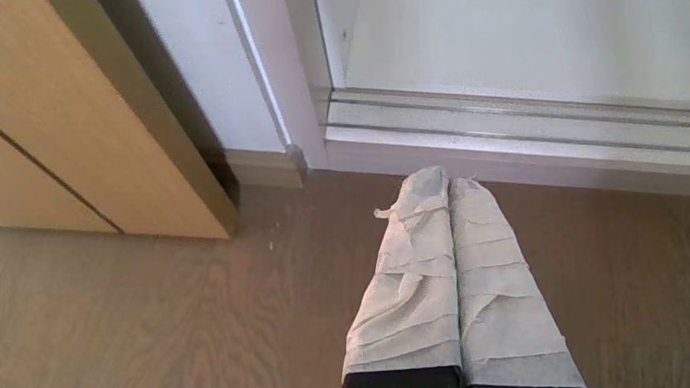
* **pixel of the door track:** (x=590, y=133)
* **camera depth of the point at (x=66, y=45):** 41 cm
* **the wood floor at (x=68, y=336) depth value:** 72 cm
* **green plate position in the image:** no green plate in view
